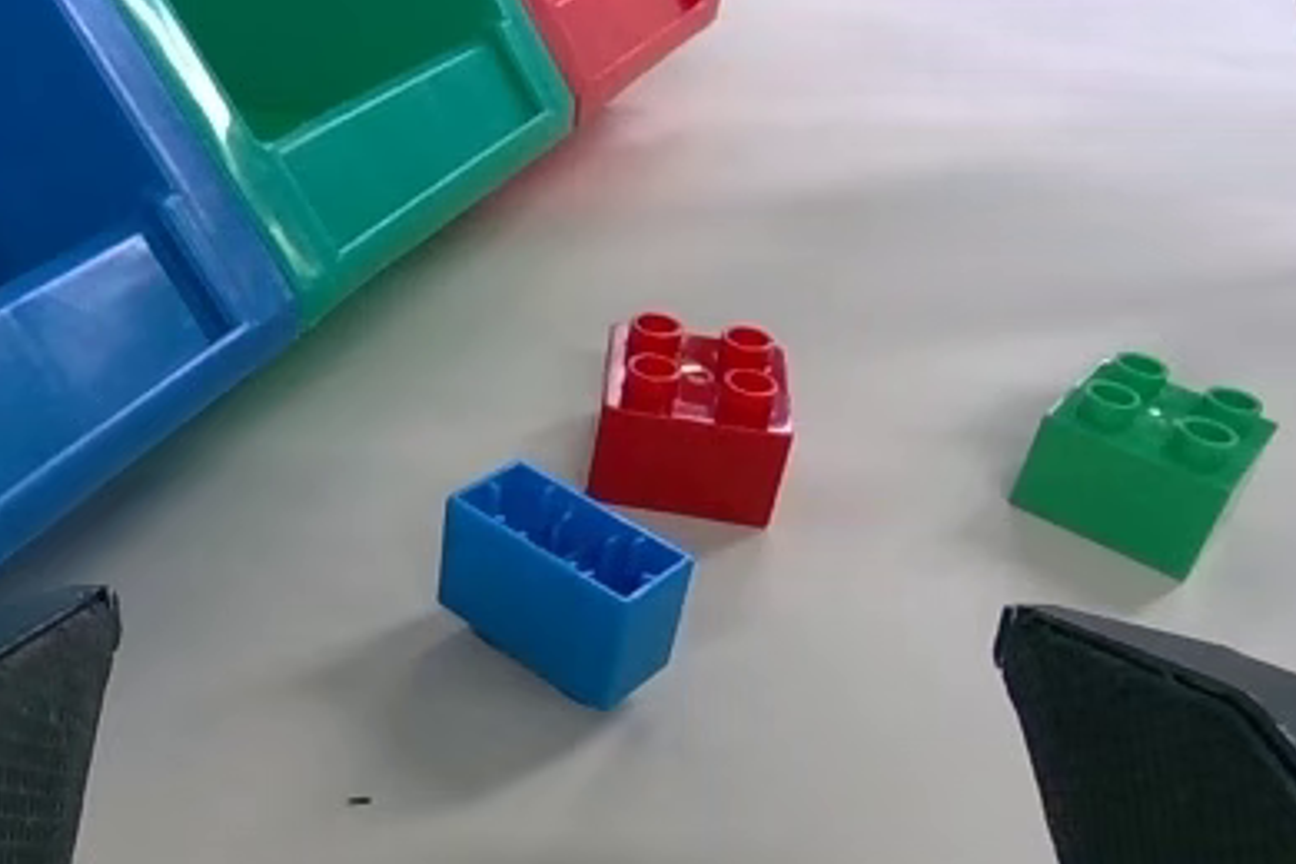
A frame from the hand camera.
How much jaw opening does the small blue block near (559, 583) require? 24 mm
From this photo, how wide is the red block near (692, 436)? 30 mm
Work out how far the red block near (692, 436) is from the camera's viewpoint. 209 mm
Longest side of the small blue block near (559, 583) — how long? 34 mm
